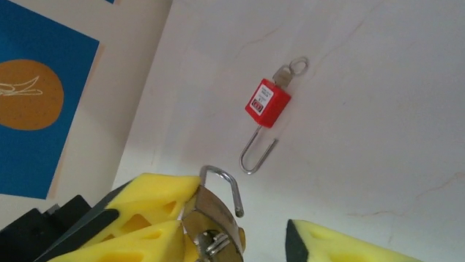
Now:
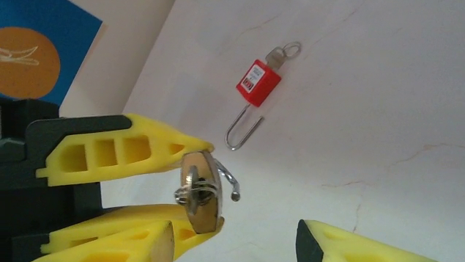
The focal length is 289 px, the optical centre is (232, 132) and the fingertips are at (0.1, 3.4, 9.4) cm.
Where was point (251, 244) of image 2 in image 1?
out of view
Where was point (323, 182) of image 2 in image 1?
[348, 211]
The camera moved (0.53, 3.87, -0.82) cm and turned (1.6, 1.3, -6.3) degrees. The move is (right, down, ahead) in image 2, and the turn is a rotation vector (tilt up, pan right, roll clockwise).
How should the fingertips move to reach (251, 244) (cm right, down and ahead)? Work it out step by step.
In image 1: out of view, so can't triangulate
Depth by eye ≈ 27.3 cm
Right of the camera = (x - centre x) × depth / focal length = (251 - 232) × 27.3 / 289 = 1.8 cm
Down from the camera = (y - centre y) × depth / focal length = (244 - 132) × 27.3 / 289 = 10.6 cm
Offset = (right, down, depth) - fingertips = (1.8, 10.6, 27.3) - (0.1, 3.4, 9.4) = (1.7, 7.2, 17.9) cm
Is that point where the fingertips would close? no
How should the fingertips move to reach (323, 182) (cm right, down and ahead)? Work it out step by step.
In image 1: (348, 211)
Lens distortion: small
Without the rotation = (348, 211) rotated by (-1.6, -1.3, 6.3) degrees = (332, 231)
Disparity in y = 231 - 182 = 49 px
Pixels from centre = 231 - 132 = 99 px
Depth = (focal length × move down - pixels from centre × move ahead) / disparity = (289 × 3.87 - 99 × (-0.82)) / 49 = (1118.43 - (-81.18)) / 49 = 1199.61 / 49 = 24.5 cm
Right of the camera = (x - centre x) × depth / focal length = (323 - 232) × 24.5 / 289 = 7.7 cm
Down from the camera = (y - centre y) × depth / focal length = (182 - 132) × 24.5 / 289 = 4.2 cm
Offset = (right, down, depth) - fingertips = (7.7, 4.2, 24.5) - (0.1, 3.4, 9.4) = (7.6, 0.8, 15.1) cm
Is that point where the fingertips would close? no
